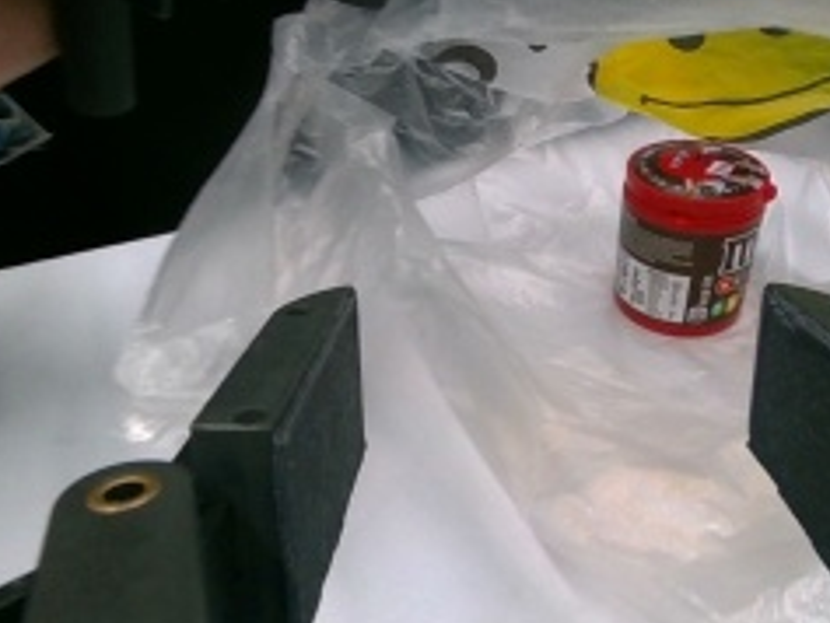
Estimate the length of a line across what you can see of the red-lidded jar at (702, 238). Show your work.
Actual size: about 6.0 cm
Edges: (622, 231), (755, 243)
Size in the image = sqrt((755 - 622)^2 + (243 - 231)^2) = 134 px
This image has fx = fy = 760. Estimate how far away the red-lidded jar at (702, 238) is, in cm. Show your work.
Distance from the camera = focal length * actual size / size in the image = 760 * 6.0 / 134 = 34.0 cm
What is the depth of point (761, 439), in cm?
9.9
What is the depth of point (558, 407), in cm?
32.8
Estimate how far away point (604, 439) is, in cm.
31.4
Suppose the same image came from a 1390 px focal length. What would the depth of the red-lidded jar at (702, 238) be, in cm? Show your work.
Distance from the camera = focal length * actual size / size in the image = 1390 * 6.0 / 134 = 62.2 cm
